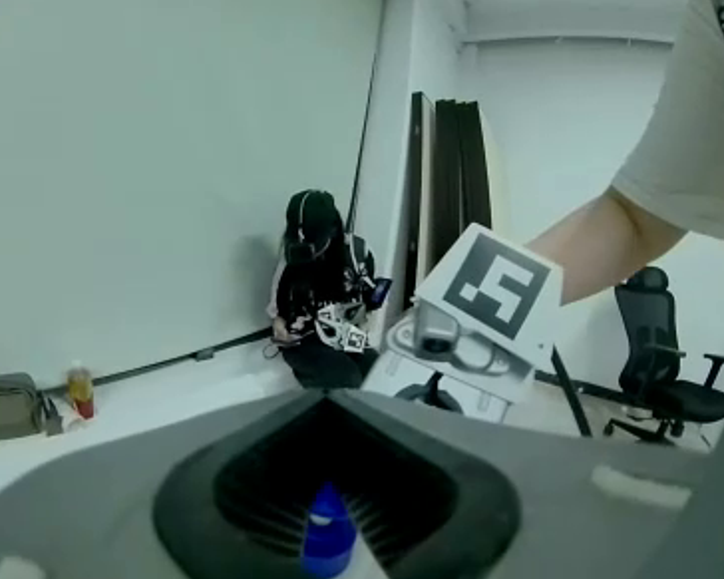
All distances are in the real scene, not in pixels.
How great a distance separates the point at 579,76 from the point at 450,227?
1.751m

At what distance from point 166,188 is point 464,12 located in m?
2.678

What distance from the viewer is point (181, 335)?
0.987 metres

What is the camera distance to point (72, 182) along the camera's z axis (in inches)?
21.09

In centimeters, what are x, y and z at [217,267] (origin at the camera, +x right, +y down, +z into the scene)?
(-54.0, -7.2, 104.5)

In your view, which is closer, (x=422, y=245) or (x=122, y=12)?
(x=122, y=12)

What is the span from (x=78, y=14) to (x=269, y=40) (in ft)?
2.351

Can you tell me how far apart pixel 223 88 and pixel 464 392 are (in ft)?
3.690

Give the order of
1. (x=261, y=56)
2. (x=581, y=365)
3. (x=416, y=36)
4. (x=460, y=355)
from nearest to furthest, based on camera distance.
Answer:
(x=460, y=355) < (x=261, y=56) < (x=416, y=36) < (x=581, y=365)

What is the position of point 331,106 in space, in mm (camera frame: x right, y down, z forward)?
(-136, -908, 1310)

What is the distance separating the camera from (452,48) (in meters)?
1.942

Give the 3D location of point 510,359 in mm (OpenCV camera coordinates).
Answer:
(100, 49, 198)

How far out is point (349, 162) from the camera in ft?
5.098

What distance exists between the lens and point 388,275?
170.0 cm

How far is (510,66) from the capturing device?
198.6 cm

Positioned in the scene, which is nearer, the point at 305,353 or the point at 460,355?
the point at 460,355

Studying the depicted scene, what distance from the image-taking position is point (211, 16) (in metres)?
0.674

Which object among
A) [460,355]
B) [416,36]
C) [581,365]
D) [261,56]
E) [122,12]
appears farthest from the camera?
[581,365]

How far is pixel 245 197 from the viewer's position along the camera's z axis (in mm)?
1061

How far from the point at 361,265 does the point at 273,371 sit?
1.835ft

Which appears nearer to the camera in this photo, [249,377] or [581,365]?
[249,377]

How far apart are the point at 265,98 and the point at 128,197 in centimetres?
65.9

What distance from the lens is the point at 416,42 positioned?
143.7cm
